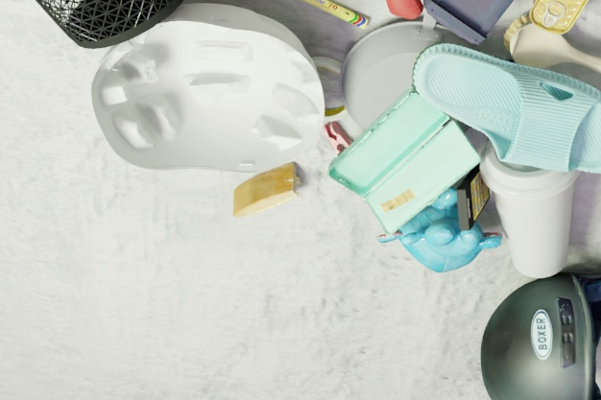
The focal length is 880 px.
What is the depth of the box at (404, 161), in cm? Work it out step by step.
Opposite edges: (365, 201), (455, 121)
True size across the line of sight ≈ 16.0 cm
Apparent size = √((455 - 365)² + (201 - 121)²) = 120 px
Depth = focal length × true size / apparent size = 880 × 16.0 / 120 = 117.3 cm
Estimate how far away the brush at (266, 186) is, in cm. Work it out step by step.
Opposite edges: (233, 203), (299, 177)
True size across the line of sight ≈ 10.6 cm
Apparent size = √((299 - 233)² + (203 - 177)²) = 71 px
Depth = focal length × true size / apparent size = 880 × 10.6 / 71 = 131.4 cm
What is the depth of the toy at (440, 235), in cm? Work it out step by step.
Opposite edges: (380, 242), (455, 190)
True size across the line of sight ≈ 12.8 cm
Apparent size = √((455 - 380)² + (242 - 190)²) = 91 px
Depth = focal length × true size / apparent size = 880 × 12.8 / 91 = 123.8 cm
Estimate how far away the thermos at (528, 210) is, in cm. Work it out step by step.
Opposite edges: (489, 143), (558, 272)
True size across the line of sight ≈ 19.9 cm
Apparent size = √((558 - 489)² + (272 - 143)²) = 146 px
Depth = focal length × true size / apparent size = 880 × 19.9 / 146 = 119.9 cm
